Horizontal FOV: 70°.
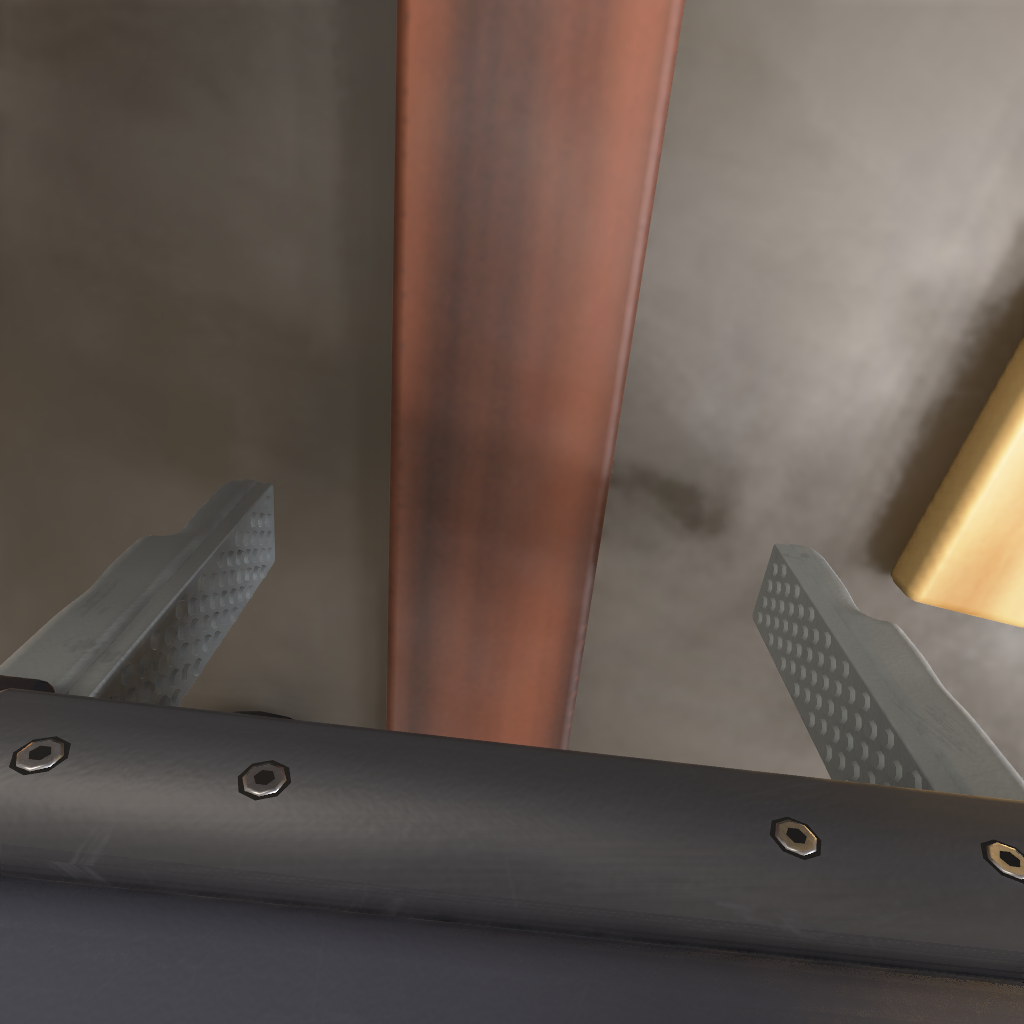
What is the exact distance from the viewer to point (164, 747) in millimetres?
70

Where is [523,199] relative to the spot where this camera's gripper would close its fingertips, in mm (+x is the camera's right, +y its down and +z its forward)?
(0, -68, -27)

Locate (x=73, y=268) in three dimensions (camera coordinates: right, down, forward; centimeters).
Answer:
(-9.5, -5.3, 15.6)

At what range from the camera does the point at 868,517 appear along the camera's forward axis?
0.178 m

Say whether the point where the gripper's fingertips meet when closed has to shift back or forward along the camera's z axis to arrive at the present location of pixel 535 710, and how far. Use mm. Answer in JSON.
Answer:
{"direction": "forward", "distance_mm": 26}

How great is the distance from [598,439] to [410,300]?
0.160 ft

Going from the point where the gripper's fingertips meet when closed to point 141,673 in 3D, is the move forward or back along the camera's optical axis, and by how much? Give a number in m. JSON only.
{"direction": "back", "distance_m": 0.058}

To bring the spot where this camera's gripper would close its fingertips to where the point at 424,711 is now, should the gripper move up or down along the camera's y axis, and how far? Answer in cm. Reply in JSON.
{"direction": "down", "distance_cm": 4.3}

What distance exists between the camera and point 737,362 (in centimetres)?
16.2

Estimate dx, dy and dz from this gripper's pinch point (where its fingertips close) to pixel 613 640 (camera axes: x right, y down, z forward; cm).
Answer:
(2.5, 2.6, 3.1)

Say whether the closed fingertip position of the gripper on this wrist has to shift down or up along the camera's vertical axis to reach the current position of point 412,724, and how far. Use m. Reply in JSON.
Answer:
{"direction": "down", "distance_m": 0.047}

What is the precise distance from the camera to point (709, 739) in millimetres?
209

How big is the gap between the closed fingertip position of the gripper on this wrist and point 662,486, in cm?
4.0

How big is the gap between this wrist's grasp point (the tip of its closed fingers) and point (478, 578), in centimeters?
1.5

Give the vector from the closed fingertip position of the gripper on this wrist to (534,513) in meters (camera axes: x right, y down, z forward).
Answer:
(0.003, -0.009, 0.001)

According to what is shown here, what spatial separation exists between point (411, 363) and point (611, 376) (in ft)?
0.137

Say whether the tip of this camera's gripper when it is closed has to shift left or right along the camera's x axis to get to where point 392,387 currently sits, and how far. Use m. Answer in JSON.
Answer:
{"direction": "left", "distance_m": 0.027}

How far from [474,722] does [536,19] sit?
156 mm

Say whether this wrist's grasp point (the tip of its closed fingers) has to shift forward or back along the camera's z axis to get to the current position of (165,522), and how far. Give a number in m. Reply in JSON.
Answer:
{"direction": "forward", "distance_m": 0.019}

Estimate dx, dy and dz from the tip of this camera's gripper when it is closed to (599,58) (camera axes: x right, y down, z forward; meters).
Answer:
(0.013, -0.088, -0.037)
